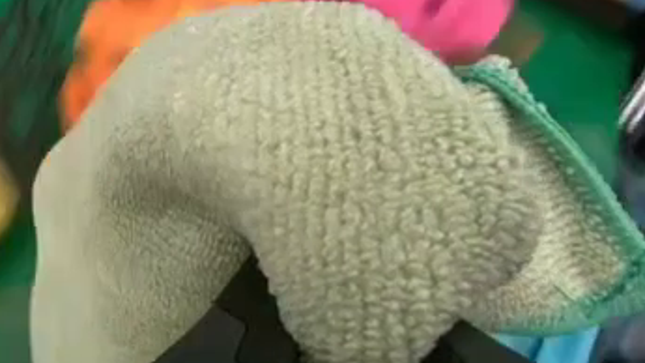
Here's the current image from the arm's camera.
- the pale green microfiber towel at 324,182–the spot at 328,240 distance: 0.8 cm
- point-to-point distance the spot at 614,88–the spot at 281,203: 72.8 cm
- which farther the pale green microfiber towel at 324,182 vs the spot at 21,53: the spot at 21,53
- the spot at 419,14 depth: 55.5 cm
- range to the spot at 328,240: 7.8 cm
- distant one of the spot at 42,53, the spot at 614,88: the spot at 614,88
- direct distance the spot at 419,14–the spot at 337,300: 51.5 cm
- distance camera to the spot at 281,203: 8.0 cm
